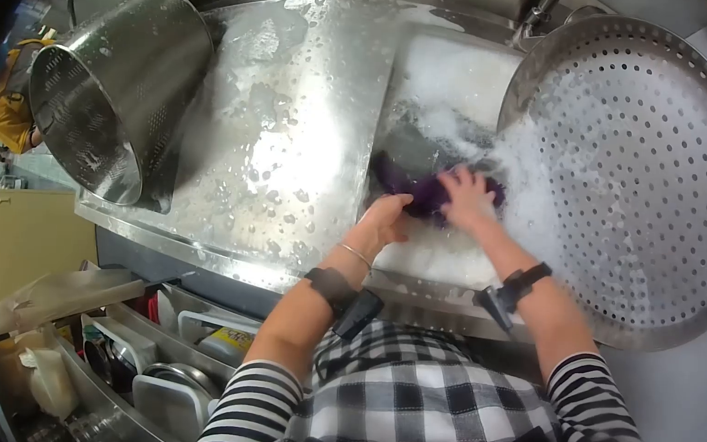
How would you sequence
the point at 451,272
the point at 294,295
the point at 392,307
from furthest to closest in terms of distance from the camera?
the point at 392,307 > the point at 451,272 > the point at 294,295

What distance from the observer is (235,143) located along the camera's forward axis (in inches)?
20.61

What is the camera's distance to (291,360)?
0.956 ft

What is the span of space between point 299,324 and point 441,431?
190mm

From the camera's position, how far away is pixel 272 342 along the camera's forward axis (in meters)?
0.287

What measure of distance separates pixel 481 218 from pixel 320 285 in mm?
263

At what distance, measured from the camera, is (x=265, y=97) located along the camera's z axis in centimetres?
51.4

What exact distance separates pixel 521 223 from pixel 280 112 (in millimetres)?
517

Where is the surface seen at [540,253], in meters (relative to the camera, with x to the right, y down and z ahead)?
(0.373, 0.060, 0.475)

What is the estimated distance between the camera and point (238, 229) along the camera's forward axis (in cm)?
51.9

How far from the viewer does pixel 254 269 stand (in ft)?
1.679

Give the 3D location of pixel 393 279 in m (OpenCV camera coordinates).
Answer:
(0.068, 0.100, 0.481)

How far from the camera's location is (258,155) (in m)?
0.515

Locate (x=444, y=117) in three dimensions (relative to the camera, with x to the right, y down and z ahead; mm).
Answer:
(170, -200, 499)

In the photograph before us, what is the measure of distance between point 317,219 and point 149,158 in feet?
1.307

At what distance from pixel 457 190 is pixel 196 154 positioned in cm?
53.7

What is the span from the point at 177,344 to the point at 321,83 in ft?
3.187

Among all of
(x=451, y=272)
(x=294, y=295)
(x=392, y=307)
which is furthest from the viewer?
(x=392, y=307)

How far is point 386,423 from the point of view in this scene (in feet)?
0.597

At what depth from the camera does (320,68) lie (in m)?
0.505

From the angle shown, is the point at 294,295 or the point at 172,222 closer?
the point at 294,295

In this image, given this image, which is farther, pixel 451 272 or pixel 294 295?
pixel 451 272
